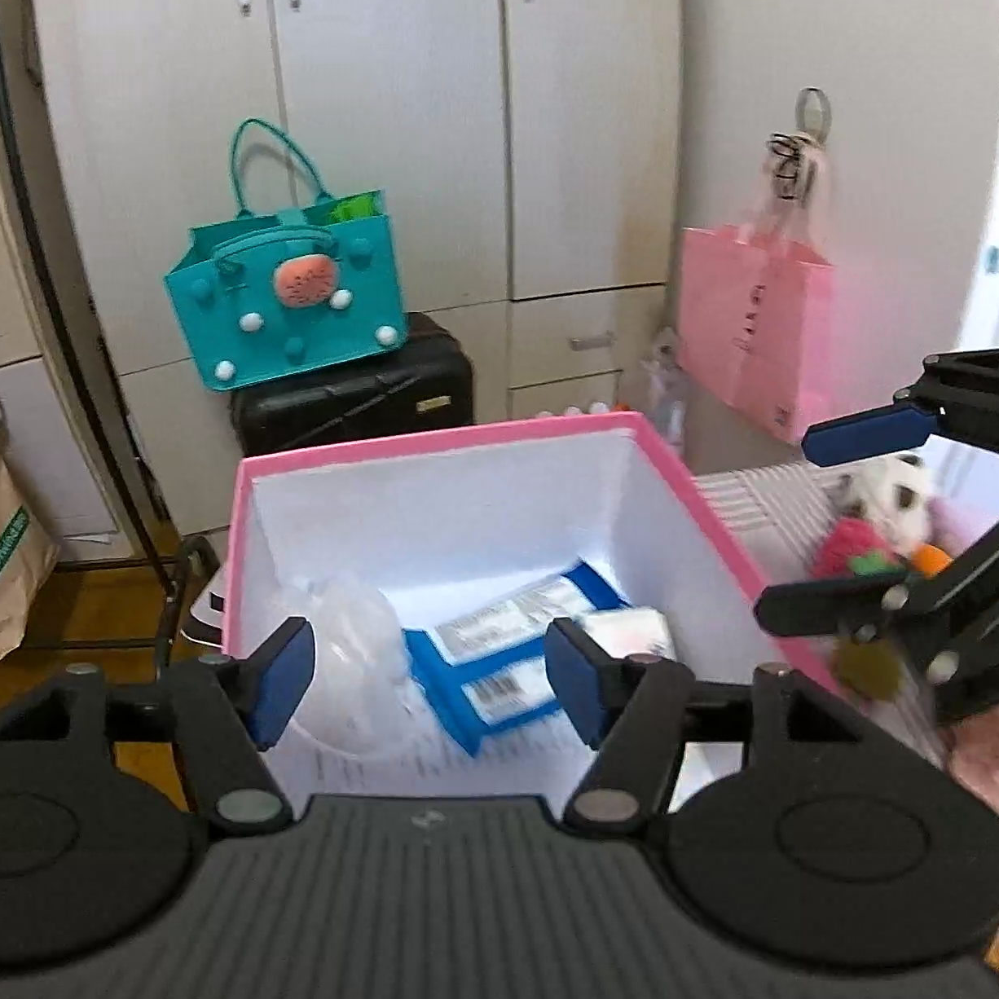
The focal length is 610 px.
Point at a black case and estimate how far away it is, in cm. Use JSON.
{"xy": [355, 393], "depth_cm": 82.1}
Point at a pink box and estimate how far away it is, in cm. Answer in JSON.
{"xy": [384, 459], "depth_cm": 29.2}
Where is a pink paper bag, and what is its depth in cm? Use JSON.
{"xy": [754, 327], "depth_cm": 77.3}
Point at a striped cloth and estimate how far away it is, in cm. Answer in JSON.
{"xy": [767, 495], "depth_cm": 41.0}
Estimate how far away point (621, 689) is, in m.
0.104
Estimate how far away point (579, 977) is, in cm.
3.5
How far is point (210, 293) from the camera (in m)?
0.704
